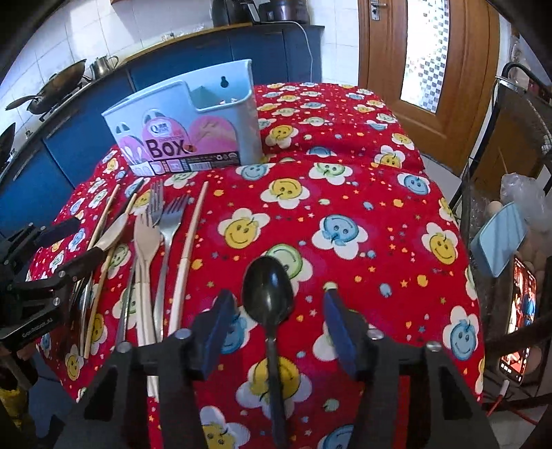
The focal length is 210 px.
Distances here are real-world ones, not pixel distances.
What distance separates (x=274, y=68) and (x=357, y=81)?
59.5 cm

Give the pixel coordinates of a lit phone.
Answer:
[521,311]

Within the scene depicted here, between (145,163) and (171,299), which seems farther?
(145,163)

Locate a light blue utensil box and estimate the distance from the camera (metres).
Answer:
[193, 128], 0.178 metres

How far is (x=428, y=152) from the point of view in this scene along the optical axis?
3.448 feet

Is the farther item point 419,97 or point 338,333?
point 419,97

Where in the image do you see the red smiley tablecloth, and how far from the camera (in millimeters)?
[345, 193], 170 millimeters

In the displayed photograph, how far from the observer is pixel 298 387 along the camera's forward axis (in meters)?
0.095

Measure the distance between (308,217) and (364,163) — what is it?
0.377 ft

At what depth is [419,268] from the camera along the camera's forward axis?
124 millimetres

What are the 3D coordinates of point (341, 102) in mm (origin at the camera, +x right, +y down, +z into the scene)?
(113, -238, 299)

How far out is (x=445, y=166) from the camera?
1.018 metres

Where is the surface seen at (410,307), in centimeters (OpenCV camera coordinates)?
(8.5, 4.3, 11.1)

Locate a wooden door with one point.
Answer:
(431, 69)

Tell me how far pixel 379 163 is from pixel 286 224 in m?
0.154

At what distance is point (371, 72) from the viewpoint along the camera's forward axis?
3.047ft

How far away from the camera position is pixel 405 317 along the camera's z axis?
10.8 cm

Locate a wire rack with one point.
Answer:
(518, 145)

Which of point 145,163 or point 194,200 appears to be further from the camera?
point 145,163

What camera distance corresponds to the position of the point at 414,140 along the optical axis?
1075 mm

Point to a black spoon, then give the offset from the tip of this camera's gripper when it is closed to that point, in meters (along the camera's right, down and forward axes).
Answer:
(269, 294), offset (-0.005, -0.007, -0.016)

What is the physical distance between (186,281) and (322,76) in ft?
5.435

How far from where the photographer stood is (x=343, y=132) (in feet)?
0.754
